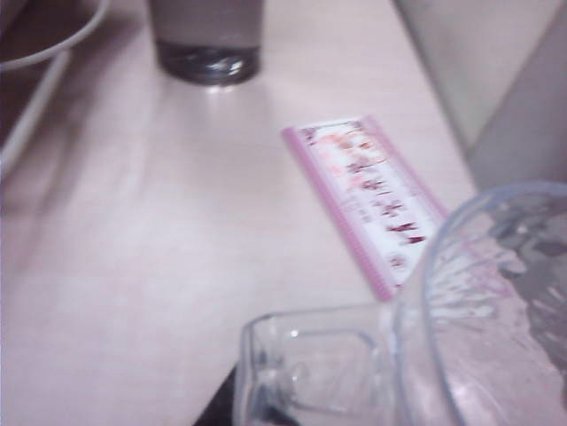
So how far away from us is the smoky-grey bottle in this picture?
Roughly 24.3 cm from the viewpoint.

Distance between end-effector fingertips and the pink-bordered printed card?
My estimate: 13.4 cm.

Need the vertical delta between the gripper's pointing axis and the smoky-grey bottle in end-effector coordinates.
I'd say 5.3 cm up.

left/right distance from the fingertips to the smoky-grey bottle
My estimate is 4.4 cm left.

